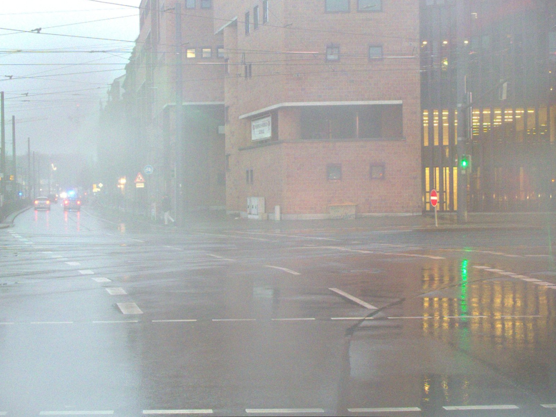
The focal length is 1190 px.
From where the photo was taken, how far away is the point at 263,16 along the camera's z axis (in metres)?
74.2

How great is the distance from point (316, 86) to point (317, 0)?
4775mm

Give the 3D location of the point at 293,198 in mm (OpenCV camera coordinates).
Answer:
(896, -544, 66951)

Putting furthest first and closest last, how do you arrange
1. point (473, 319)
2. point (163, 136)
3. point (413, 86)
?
point (163, 136) > point (413, 86) > point (473, 319)

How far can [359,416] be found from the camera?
8067 mm

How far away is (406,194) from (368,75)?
6.90m

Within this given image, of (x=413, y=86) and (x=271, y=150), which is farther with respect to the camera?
(x=271, y=150)

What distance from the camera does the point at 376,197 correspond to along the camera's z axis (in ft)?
218

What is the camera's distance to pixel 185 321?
1402cm

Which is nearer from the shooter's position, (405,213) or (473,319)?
(473,319)

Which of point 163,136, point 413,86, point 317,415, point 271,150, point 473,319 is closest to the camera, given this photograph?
point 317,415

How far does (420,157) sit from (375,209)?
382 cm

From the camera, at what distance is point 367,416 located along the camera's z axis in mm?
8088

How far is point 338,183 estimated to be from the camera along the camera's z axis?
66638 mm

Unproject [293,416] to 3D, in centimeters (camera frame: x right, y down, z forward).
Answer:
(10, 140, 809)

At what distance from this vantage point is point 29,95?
5724cm

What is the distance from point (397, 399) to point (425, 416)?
2.43 ft

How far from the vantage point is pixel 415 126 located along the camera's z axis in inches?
2610

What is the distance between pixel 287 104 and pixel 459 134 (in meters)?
9.88

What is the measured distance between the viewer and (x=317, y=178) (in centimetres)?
6675

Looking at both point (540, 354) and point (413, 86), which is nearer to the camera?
point (540, 354)

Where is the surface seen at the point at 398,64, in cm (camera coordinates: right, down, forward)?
(672, -799, 6624)

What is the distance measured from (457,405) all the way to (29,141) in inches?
2010
